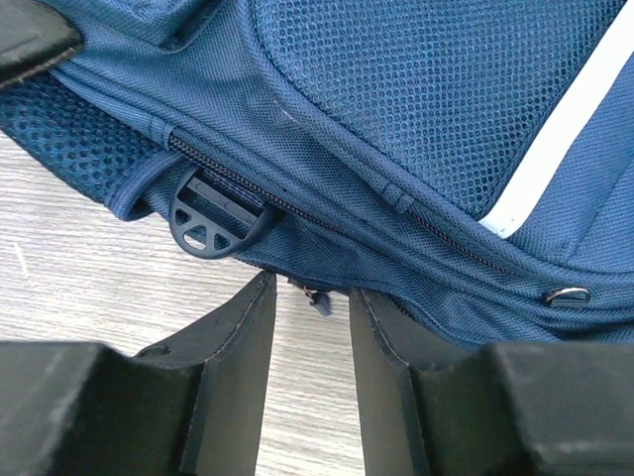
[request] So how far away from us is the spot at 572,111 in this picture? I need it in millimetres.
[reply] 105 mm.
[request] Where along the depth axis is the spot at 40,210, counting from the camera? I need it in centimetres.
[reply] 24.7 cm.
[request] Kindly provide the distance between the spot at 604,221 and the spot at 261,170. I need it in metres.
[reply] 0.101 m.
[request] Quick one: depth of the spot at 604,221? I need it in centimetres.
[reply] 11.0 cm.
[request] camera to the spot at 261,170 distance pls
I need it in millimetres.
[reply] 120 mm.
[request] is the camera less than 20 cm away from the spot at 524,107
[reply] Yes.
